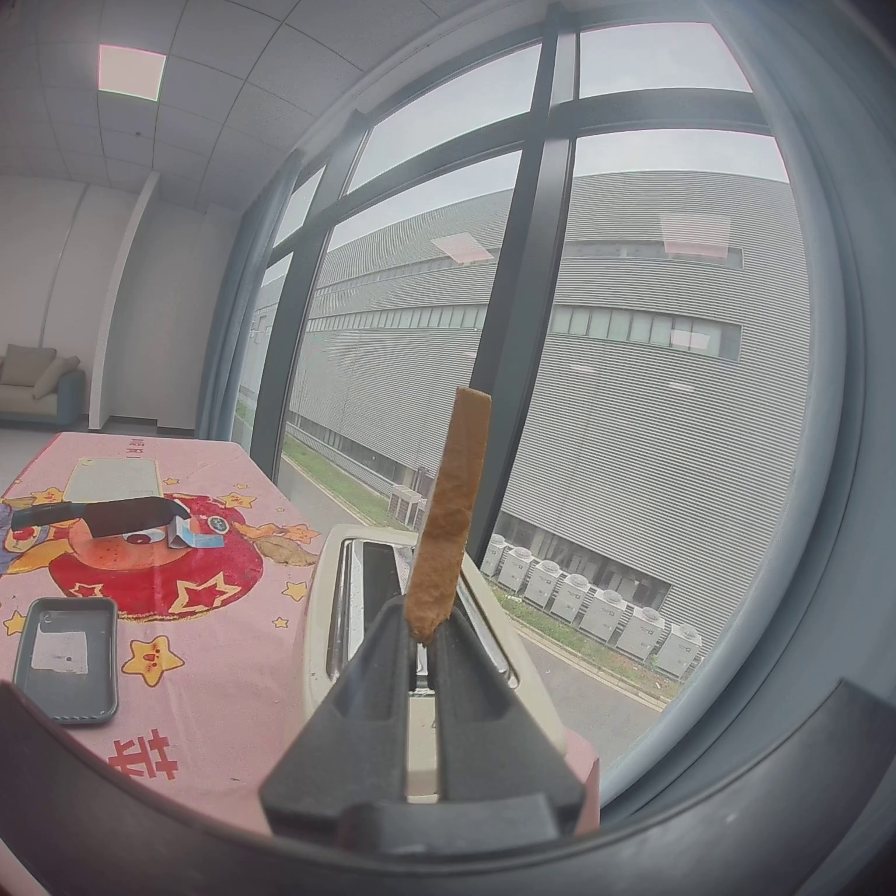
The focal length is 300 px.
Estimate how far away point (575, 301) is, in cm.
60.1
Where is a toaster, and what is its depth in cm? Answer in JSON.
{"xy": [367, 606], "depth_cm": 17.2}
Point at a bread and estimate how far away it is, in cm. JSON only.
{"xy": [449, 514], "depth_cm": 8.7}
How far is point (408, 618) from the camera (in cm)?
7.6
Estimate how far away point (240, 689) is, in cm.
20.5
